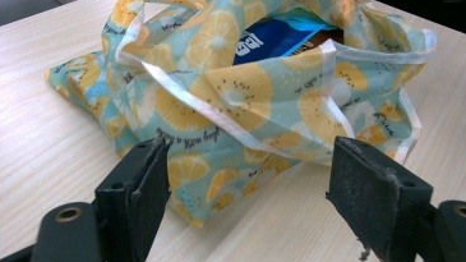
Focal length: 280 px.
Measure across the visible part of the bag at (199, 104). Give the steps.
Physical span ≈ 33.4 cm
Opposite edges: (78, 104), (410, 104)
Span in the image = 410 − 78 = 332 px
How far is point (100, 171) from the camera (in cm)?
23.5
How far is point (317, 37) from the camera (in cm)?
27.6
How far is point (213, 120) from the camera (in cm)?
15.4
